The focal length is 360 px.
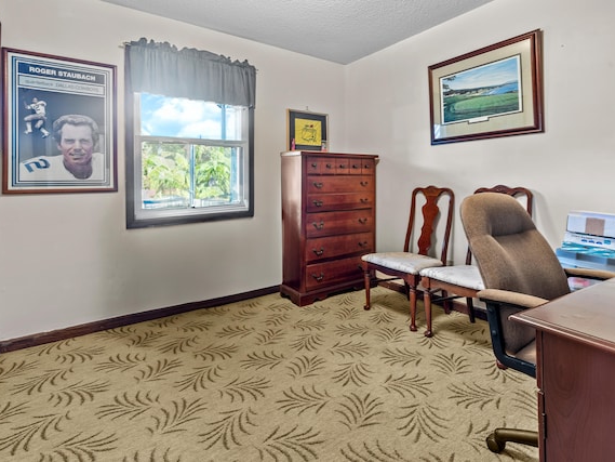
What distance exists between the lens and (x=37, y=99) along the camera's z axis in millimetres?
2493

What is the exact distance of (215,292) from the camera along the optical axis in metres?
3.44

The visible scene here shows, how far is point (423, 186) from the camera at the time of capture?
3.56 metres

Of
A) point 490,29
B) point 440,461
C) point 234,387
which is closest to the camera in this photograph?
point 440,461

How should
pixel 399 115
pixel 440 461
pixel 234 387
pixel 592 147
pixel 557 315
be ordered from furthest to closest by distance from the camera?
pixel 399 115 > pixel 592 147 > pixel 234 387 > pixel 440 461 > pixel 557 315

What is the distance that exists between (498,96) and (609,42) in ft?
2.27

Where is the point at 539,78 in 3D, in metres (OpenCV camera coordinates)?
(1.65, -1.08, 2.63)

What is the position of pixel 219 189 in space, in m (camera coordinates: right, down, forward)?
(-0.85, -0.40, 3.53)

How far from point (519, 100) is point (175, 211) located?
2.91 metres

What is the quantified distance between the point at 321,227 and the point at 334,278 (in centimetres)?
54

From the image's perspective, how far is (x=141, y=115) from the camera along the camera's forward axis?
2.99m

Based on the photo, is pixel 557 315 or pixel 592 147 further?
pixel 592 147

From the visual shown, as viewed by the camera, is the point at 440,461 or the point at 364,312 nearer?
the point at 440,461

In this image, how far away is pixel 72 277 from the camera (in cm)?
271

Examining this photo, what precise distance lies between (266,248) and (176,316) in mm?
1095

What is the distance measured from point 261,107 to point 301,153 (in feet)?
2.27

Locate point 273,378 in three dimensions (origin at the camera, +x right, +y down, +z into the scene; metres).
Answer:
(-0.20, 0.86, 2.14)

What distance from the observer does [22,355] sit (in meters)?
2.41

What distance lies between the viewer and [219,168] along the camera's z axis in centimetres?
350

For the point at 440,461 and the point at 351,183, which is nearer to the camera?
the point at 440,461

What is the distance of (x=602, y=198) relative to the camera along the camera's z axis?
2401 mm

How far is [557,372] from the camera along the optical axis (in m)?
0.87

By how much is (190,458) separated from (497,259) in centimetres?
150
